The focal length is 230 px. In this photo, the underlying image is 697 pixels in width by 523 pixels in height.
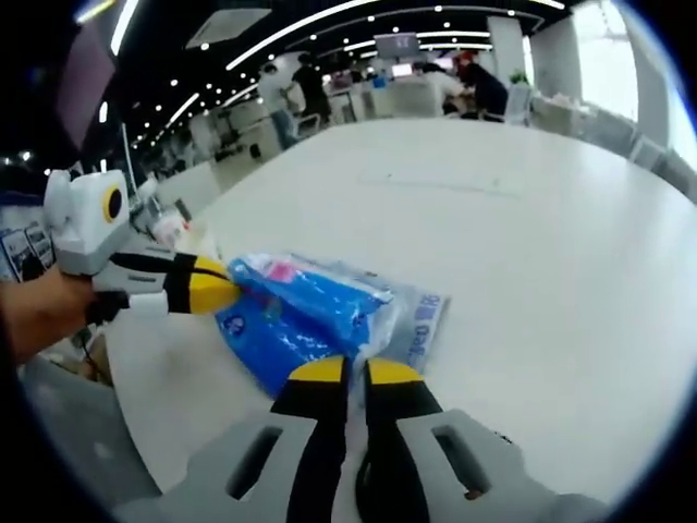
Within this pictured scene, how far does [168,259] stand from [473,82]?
251.7 centimetres

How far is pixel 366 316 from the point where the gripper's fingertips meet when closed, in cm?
2.2

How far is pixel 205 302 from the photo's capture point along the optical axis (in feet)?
0.483

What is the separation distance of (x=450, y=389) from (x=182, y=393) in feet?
0.877

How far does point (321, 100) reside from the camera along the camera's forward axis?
2.489 meters

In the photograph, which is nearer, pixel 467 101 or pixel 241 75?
pixel 467 101

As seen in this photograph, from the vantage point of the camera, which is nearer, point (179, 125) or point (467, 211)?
point (467, 211)

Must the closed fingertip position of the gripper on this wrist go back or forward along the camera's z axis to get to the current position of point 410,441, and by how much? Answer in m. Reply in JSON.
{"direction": "back", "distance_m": 0.080}

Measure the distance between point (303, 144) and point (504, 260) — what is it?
861 millimetres

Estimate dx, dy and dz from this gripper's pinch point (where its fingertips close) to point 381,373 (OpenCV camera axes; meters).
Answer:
(0.002, -0.004, -0.034)

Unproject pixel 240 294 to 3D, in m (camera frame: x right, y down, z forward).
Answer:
(-0.093, 0.031, 0.174)

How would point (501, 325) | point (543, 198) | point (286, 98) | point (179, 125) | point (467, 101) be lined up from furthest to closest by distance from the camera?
point (179, 125)
point (286, 98)
point (467, 101)
point (543, 198)
point (501, 325)

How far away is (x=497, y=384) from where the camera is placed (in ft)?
0.427

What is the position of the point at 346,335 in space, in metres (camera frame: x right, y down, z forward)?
(-0.003, 0.042, 0.121)

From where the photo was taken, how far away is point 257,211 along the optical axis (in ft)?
1.437

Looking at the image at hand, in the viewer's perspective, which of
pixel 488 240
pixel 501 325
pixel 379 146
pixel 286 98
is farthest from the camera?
pixel 286 98

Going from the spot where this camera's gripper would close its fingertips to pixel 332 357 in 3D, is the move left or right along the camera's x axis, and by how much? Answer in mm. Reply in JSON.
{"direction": "left", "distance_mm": 21}

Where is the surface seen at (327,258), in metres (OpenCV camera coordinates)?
(-0.031, 0.001, 0.280)

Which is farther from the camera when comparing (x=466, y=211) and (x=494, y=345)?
(x=466, y=211)

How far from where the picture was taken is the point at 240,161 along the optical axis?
4.430 m

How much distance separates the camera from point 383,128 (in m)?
0.764

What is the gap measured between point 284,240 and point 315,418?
0.298 m

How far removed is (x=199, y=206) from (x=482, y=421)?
212.1 centimetres

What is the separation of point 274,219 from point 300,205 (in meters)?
0.053

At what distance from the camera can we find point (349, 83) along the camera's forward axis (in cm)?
271.6

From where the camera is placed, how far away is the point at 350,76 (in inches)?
104.09

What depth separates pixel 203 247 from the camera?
9.36 inches
